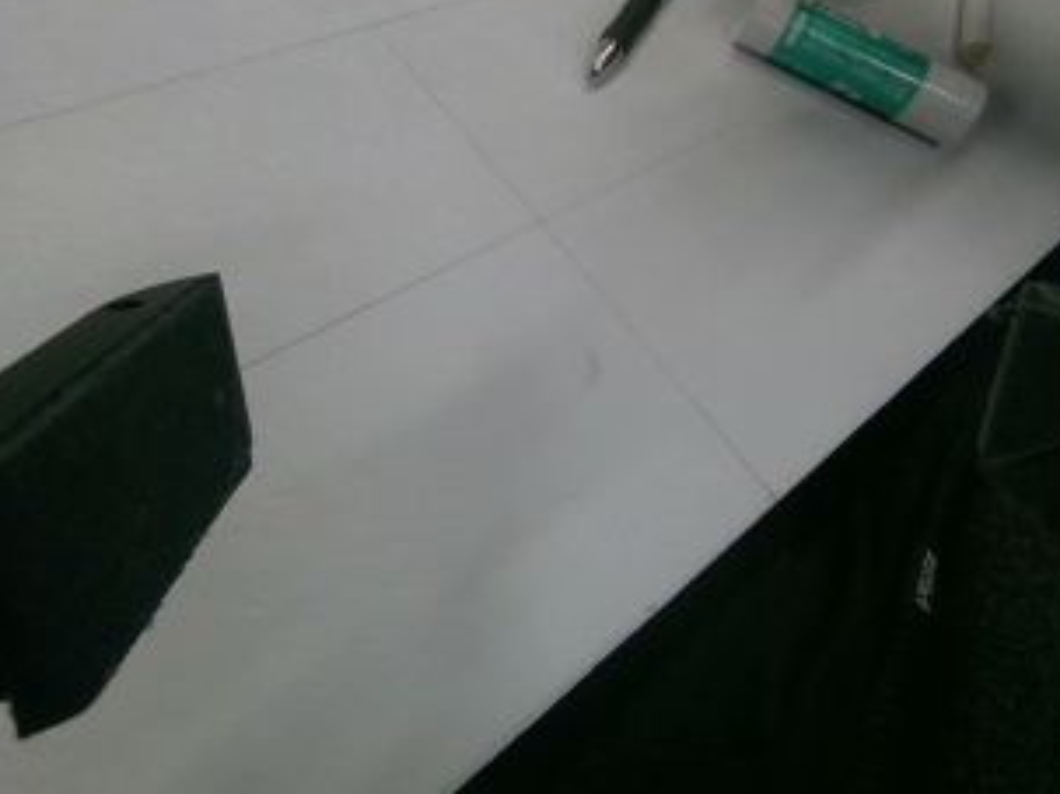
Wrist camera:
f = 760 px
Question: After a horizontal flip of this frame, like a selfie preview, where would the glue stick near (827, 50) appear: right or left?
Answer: left

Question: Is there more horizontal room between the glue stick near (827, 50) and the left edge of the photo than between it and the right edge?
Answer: yes

